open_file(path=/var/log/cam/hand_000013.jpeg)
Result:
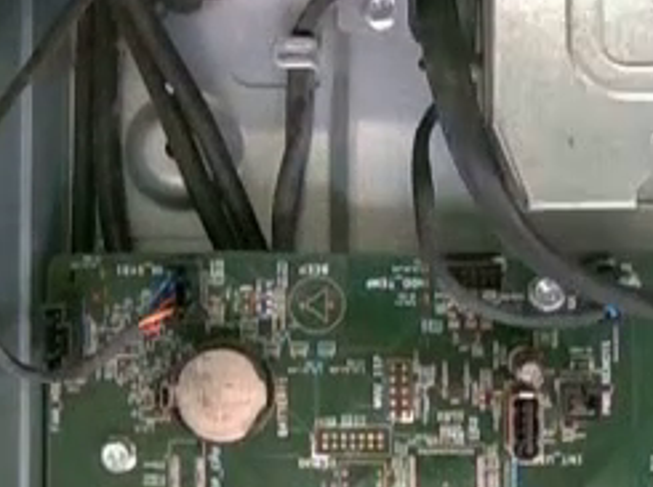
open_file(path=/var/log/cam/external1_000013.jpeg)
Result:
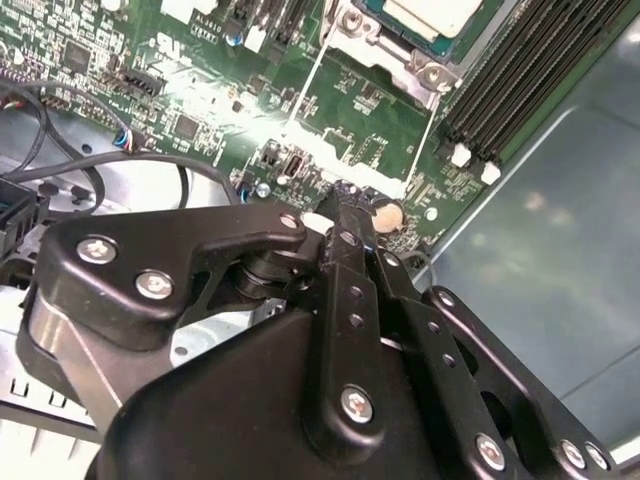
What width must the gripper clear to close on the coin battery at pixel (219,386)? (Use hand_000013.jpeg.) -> 2.1 cm
